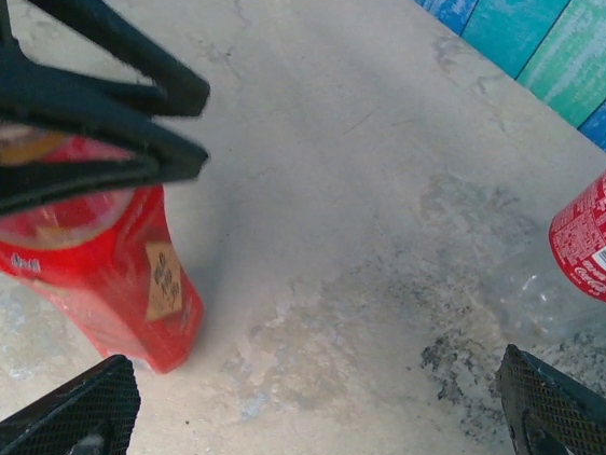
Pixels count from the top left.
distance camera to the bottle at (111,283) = 0.17 meters
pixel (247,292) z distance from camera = 0.33 meters
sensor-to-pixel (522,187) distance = 0.41 meters
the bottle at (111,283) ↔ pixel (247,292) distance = 0.17 meters
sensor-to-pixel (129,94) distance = 0.14 meters
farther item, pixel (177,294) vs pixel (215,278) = pixel (215,278)
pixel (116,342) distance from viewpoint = 0.23 meters
